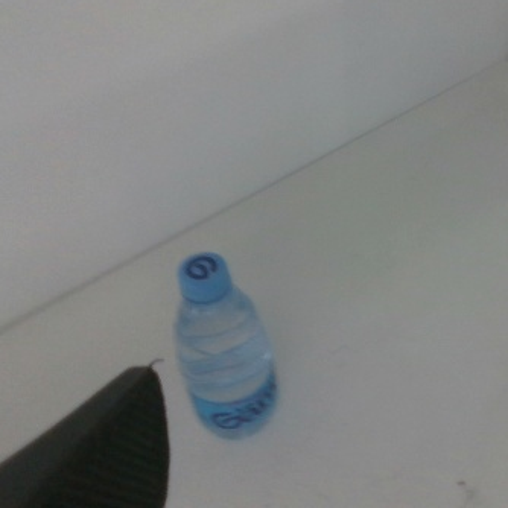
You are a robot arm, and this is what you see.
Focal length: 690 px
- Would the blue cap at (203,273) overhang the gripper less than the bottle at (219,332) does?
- yes
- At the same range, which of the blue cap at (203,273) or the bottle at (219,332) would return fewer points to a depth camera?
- the blue cap
